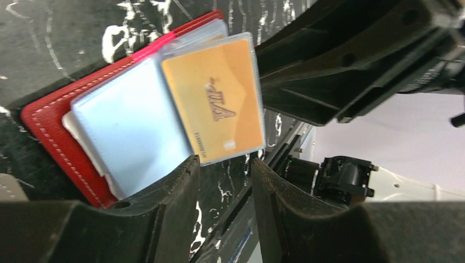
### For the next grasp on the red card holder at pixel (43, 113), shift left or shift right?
Left.

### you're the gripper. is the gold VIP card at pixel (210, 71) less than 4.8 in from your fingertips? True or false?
True.

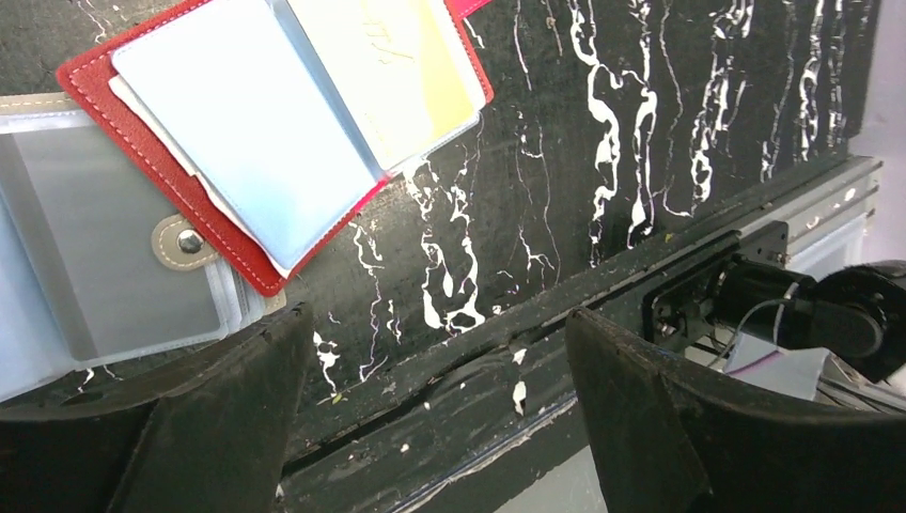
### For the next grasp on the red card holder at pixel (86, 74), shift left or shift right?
Left.

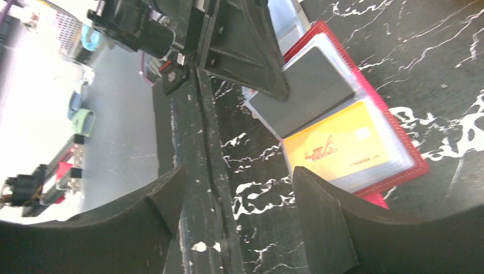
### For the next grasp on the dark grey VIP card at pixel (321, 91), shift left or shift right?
Right.

